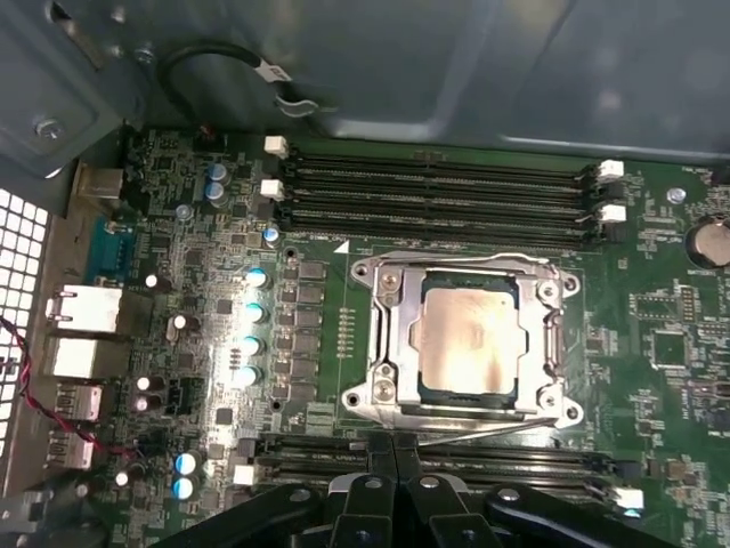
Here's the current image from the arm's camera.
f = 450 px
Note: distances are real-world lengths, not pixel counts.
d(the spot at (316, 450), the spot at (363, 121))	0.15 metres.
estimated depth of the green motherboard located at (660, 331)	0.20 metres.
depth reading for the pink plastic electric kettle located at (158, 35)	No pink plastic electric kettle in this image.
